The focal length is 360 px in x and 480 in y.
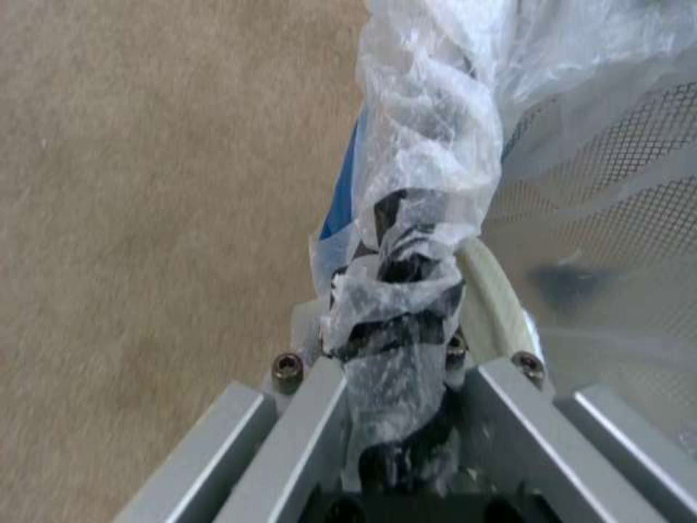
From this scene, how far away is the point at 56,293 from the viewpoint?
1.127ft

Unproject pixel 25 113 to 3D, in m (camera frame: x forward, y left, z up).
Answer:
(0.382, 0.357, 0.125)

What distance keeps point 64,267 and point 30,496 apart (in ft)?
0.512

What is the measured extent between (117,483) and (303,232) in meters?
0.261

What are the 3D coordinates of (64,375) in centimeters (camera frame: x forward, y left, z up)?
(32.7, 26.9, -7.8)

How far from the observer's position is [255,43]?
48.0 cm

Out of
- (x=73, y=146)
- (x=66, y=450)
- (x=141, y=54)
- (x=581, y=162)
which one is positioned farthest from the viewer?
(x=141, y=54)

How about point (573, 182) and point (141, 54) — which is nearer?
point (573, 182)

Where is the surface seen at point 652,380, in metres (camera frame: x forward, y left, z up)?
(0.200, -0.170, -0.049)

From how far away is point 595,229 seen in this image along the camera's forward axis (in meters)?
0.209

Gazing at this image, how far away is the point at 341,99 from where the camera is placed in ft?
1.611

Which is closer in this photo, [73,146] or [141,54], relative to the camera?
[73,146]

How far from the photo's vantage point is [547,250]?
0.235 m

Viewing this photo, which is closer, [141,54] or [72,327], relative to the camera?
[72,327]

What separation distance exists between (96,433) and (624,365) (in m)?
0.420

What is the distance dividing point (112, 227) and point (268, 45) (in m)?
0.266

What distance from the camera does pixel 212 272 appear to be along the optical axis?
1.271 ft

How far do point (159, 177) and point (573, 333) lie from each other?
416mm

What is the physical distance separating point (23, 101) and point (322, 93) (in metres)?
0.341

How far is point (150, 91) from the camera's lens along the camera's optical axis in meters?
0.425

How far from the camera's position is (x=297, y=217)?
430 mm

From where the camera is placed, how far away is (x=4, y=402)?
0.311 m

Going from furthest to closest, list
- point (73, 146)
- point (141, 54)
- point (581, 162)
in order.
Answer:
point (141, 54) → point (73, 146) → point (581, 162)
